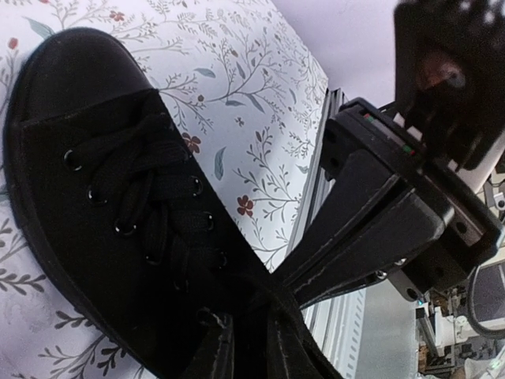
Q1. Looking at this photo directly, which side of the picture is the black canvas shoe on, left or right?
A1. Left.

Q2. Would you be wrong to say the black canvas shoe is in neither the centre nor the right of the picture?
A2. No.

